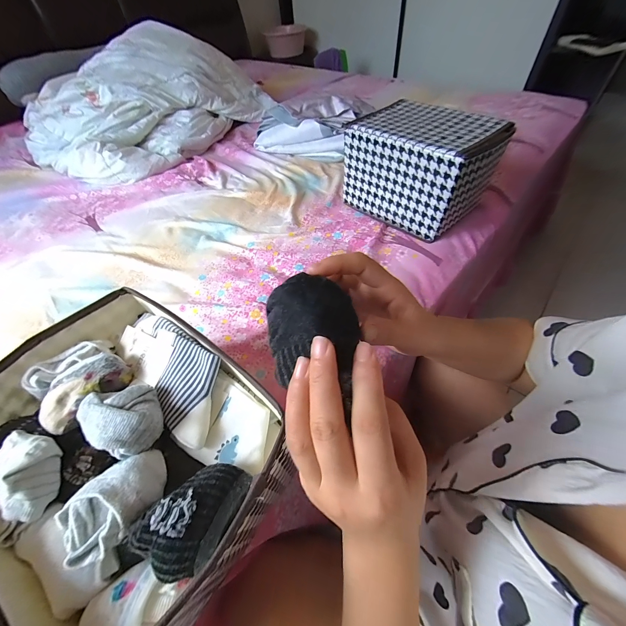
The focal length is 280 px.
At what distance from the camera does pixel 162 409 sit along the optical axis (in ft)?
0.849

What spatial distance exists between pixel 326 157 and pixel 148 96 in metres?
0.650

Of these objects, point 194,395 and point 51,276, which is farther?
point 51,276

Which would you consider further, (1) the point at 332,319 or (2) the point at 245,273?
(2) the point at 245,273

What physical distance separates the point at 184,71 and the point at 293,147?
0.547 meters

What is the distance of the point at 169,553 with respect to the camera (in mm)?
182

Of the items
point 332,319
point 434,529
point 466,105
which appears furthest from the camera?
point 466,105

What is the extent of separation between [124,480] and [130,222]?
717 mm

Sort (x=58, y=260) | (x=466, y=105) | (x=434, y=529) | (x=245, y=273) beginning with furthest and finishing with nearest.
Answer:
(x=466, y=105) → (x=58, y=260) → (x=245, y=273) → (x=434, y=529)

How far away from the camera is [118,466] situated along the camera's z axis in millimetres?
223

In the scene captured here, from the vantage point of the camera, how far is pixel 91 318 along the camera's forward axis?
12.49 inches

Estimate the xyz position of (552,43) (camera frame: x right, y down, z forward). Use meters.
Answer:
(1.460, -1.648, 1.725)

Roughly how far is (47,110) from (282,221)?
1.007 metres

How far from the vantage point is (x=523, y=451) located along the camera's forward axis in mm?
257

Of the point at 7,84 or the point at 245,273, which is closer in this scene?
the point at 245,273

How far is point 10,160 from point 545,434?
1.761m

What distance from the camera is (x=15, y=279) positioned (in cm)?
61.5

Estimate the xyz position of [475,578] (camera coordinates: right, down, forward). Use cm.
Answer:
(12.4, 20.3, 21.5)

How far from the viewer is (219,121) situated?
1.053 meters

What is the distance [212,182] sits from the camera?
83.5cm

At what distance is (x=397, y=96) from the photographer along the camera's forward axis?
5.009ft

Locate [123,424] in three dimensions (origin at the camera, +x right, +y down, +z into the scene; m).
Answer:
(-0.152, 0.089, 0.227)

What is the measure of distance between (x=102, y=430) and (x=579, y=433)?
38.3cm
